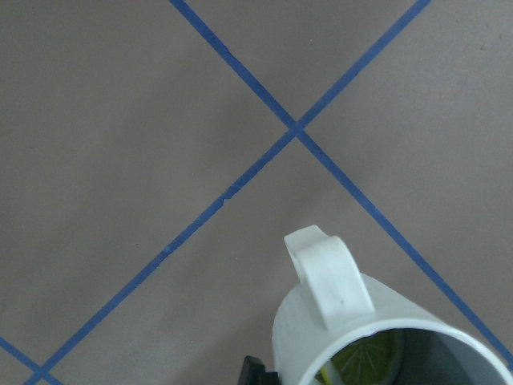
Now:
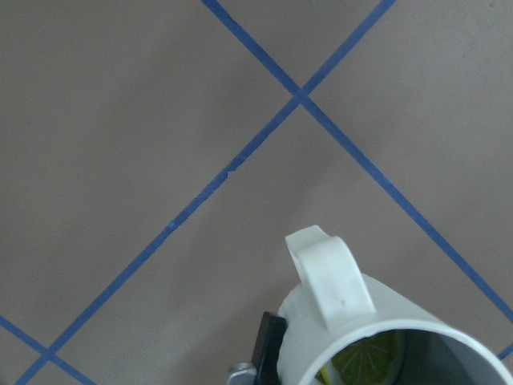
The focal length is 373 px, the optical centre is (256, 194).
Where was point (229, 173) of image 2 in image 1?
[225, 201]
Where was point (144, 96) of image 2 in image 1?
[145, 125]
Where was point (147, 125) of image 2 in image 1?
[146, 153]
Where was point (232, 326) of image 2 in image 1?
[223, 349]
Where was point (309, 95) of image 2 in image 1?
[304, 129]
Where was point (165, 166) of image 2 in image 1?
[163, 192]
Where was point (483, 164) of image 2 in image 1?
[472, 198]
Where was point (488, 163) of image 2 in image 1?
[476, 197]
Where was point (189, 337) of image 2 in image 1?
[181, 359]
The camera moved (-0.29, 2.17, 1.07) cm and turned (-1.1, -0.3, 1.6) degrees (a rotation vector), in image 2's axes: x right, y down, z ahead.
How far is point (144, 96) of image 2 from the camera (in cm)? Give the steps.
Same point in image 1: (145, 125)
Lens distortion: small
Corrected for the turn = (145, 125) rotated by (1.1, 0.3, -1.6) degrees = (145, 121)
Shift in y = 121 - 96 = 25 px
Pixels from centre = 121 - 194 = -73 px
Depth = (focal length * move down - pixels from centre * move ahead) / shift = (373 * 2.17 - (-73) * 1.07) / 25 = (809.41 - (-78.11)) / 25 = 887.52 / 25 = 35.5 cm
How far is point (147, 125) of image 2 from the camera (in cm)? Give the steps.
Same point in image 1: (146, 153)
Lens distortion: small
Corrected for the turn = (146, 153) rotated by (1.1, 0.3, -1.6) degrees = (147, 149)
Shift in y = 149 - 125 = 24 px
Pixels from centre = 149 - 194 = -45 px
Depth = (focal length * move down - pixels from centre * move ahead) / shift = (373 * 2.17 - (-45) * 1.07) / 24 = (809.41 - (-48.15)) / 24 = 857.56 / 24 = 35.7 cm
